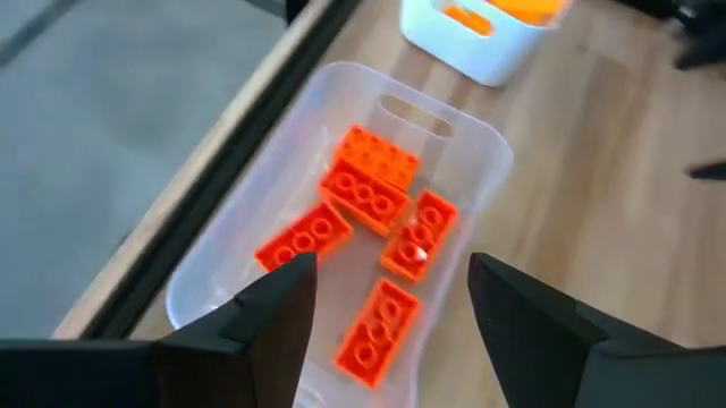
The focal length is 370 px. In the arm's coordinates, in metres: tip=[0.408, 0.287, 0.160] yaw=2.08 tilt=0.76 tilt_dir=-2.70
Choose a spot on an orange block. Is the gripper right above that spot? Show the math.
Orange block: at (377, 333)
Where the gripper would land: (369, 324)
Error right in the picture ≈ 0.006 m
Error up in the picture ≈ -0.006 m
Picture right, in the arm's axes = (cos(yaw), sin(yaw)) = (cos(2.08), sin(2.08)) = (-0.487, 0.873)
Picture up, in the arm's axes = (-sin(yaw), cos(yaw)) = (-0.873, -0.487)
Move = error right · picture right + error up · picture up = 0.006 · (-0.487, 0.873) + (-0.006) · (-0.873, -0.487) = (0.002, 0.008) m
Target = tip + move = (0.408, 0.287) + (0.002, 0.008) = (0.410, 0.295) m
Distance to move = √(0.002² + 0.008²) = 0.008 m
Lined up (within 0.02 m)? 0.008 < 0.02, so yes
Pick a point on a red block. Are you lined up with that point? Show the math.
Red block: at (374, 202)
Where the gripper would land: (369, 324)
Error right in the picture ≈ 0.005 m
Error up in the picture ≈ 0.084 m
Picture right, in the arm's axes = (cos(yaw), sin(yaw)) = (cos(2.08), sin(2.08)) = (-0.487, 0.873)
Picture up, in the arm's axes = (-sin(yaw), cos(yaw)) = (-0.873, -0.487)
Move = error right · picture right + error up · picture up = 0.005 · (-0.487, 0.873) + 0.084 · (-0.873, -0.487) = (-0.076, -0.037) m
Target = tip + move = (0.408, 0.287) + (-0.076, -0.037) = (0.332, 0.250) m
Distance to move = √((-0.076)² + (-0.037)²) = 0.085 m
Lined up (within 0.02 m)? 0.085 ≥ 0.02, so no
